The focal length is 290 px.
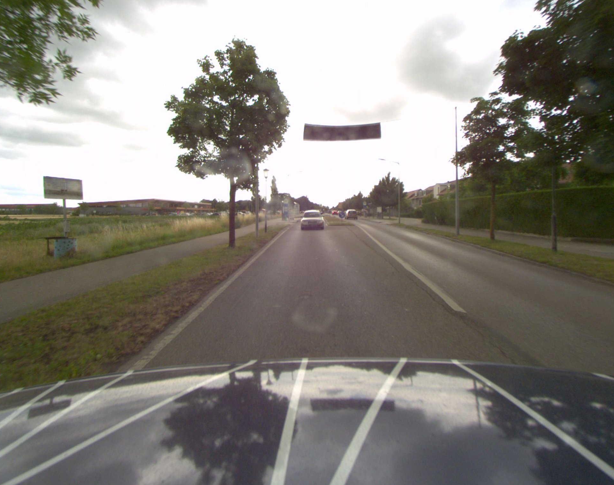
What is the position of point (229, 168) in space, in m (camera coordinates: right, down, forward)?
(-2.97, -2.82, 10.88)

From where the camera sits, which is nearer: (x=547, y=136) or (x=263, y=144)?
(x=547, y=136)

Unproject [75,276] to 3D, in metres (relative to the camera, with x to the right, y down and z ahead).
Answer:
(-6.32, 0.91, 8.03)

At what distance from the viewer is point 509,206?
1542 cm

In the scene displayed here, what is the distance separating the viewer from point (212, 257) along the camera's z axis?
10299mm

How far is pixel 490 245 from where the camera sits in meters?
12.0

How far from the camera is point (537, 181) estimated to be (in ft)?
90.8

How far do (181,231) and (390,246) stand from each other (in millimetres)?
12243

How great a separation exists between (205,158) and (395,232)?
13549mm

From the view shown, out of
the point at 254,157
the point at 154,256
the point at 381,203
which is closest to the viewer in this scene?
the point at 254,157

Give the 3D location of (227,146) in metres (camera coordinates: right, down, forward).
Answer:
(-2.70, -3.22, 9.43)

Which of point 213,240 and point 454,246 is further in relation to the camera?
point 213,240

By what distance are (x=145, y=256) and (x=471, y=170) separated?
1403 cm

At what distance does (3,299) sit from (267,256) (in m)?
6.64

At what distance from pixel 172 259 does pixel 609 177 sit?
39.8ft

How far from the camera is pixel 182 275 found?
758cm

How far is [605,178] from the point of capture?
6.05 meters

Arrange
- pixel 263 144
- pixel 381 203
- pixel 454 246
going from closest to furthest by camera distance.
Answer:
1. pixel 263 144
2. pixel 454 246
3. pixel 381 203

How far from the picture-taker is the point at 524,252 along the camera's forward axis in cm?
1021

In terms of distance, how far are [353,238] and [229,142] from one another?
29.6ft

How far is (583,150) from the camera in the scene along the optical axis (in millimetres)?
6222

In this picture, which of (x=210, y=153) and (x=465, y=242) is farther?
(x=465, y=242)

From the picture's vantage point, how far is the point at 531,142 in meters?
7.62
